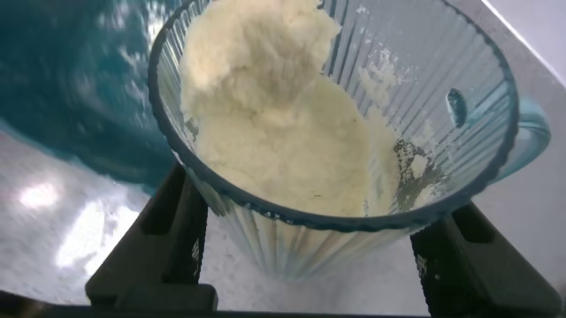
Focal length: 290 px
**Which object lies further away from the lens, the cup at column 416, row 79 or pixel column 57, row 20?
(a) the cup at column 416, row 79
(b) pixel column 57, row 20**
b

**Find the depth of the tray at column 80, row 79.
(a) 46.7cm
(b) 24.5cm
(c) 89.0cm
(d) 12.8cm**
b

**What depth does the camera see pixel column 20, row 164 at?
(a) 52.9cm
(b) 11.0cm
(c) 115.9cm
(d) 24.2cm**
d

**distance from camera to pixel column 72, row 282?
(a) 49.2cm
(b) 26.0cm**
b

**Report the depth value at pixel column 16, row 90.
(a) 19.1cm
(b) 29.9cm**
a

**Estimate the distance that separates the tray at column 80, row 79 and the cup at column 416, row 79.
(a) 42.4cm
(b) 26.5cm
(c) 67.7cm
(d) 108.0cm**
b

